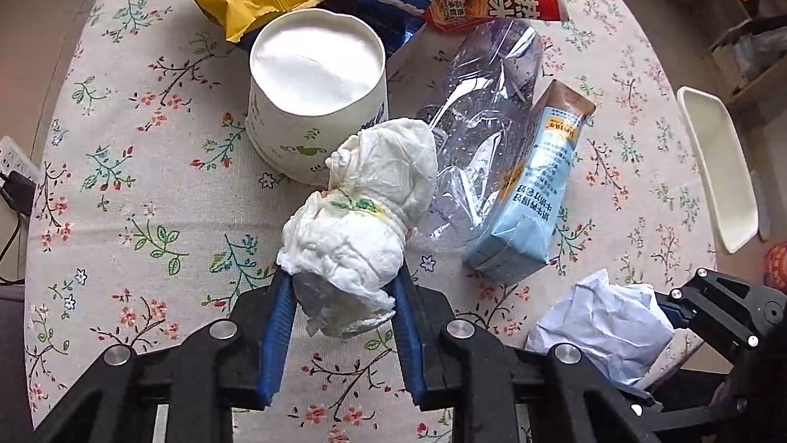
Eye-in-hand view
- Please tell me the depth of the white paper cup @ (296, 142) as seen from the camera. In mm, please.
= 149
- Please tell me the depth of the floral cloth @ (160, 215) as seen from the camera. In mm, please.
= 183
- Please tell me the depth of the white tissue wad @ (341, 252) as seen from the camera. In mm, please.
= 97
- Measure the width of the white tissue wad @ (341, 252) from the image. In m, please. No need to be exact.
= 0.03
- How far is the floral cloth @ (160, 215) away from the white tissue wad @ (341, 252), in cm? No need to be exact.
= 13
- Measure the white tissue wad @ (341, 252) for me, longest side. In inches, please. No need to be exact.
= 3
